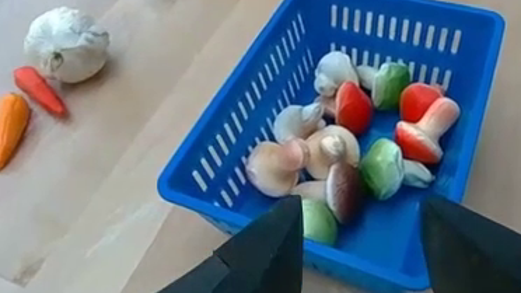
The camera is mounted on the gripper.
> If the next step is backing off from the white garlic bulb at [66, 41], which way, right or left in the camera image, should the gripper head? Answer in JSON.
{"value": "right"}
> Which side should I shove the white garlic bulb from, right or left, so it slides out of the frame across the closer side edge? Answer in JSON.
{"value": "right"}
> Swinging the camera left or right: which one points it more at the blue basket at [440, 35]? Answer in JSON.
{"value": "right"}
